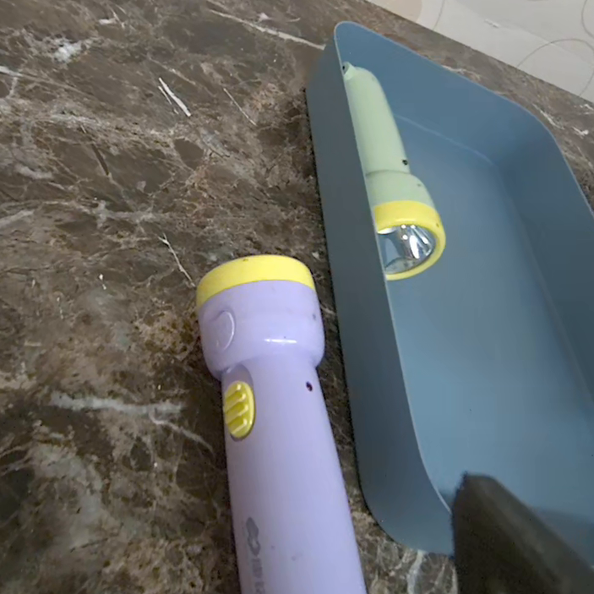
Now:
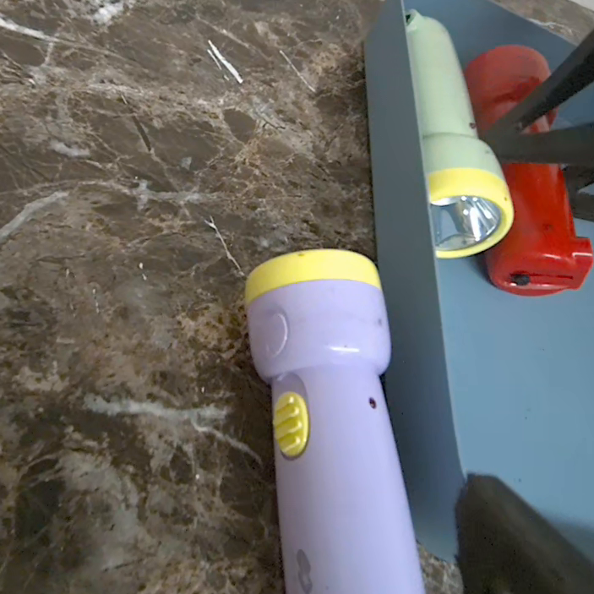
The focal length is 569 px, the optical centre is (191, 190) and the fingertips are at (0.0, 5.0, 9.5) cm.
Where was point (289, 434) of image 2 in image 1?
[237, 417]
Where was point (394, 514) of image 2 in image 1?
[328, 481]
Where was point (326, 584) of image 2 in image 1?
[271, 544]
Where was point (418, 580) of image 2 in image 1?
[351, 538]
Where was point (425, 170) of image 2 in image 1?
[370, 203]
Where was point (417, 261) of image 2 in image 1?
[368, 282]
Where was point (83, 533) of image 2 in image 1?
[51, 516]
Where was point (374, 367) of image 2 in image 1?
[310, 357]
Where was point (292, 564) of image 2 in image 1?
[242, 533]
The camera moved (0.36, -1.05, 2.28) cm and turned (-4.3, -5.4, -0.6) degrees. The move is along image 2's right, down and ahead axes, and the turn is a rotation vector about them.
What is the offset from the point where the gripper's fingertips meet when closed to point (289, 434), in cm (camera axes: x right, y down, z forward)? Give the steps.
Match in image 1: (237, 417)
Lens distortion: small
Corrected for the turn = (237, 417) rotated by (4.3, 5.4, 0.6) degrees = (287, 372)
Parallax in y = 372 − 434 = -62 px
Pixels from centre = 372 − 190 = 182 px
Depth = (focal length × move down − pixels from centre × move ahead) / parallax = (569 × (-1.05) − 182 × 2.28) / (-62) = (-597.45 − 414.96) / (-62) = -1012.41 / (-62) = 16.3 cm
Right of the camera ≈ 2.8 cm
Down from the camera ≈ 6.5 cm
From the fingertips = (right, down, depth) − fingertips = (2.8, 6.5, 16.3) − (0.0, 5.0, 9.5) = (2.8, 1.5, 6.8) cm
Is that point where the fingertips would close? no
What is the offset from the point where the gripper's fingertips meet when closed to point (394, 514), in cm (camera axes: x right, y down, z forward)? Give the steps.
Match in image 1: (328, 481)
Lens distortion: small
Corrected for the turn = (328, 481) rotated by (4.3, 5.4, 0.6) degrees = (377, 438)
Parallax in y = 438 − 514 = -76 px
Pixels from centre = 438 − 190 = 248 px
Depth = (focal length × move down − pixels from centre × move ahead) / parallax = (569 × (-1.05) − 248 × 2.28) / (-76) = (-597.45 − 565.44) / (-76) = -1162.89 / (-76) = 15.3 cm
Right of the camera ≈ 5.5 cm
Down from the camera ≈ 8.2 cm
From the fingertips = (right, down, depth) − fingertips = (5.5, 8.2, 15.3) − (0.0, 5.0, 9.5) = (5.5, 3.2, 5.8) cm
Is that point where the fingertips would close? no
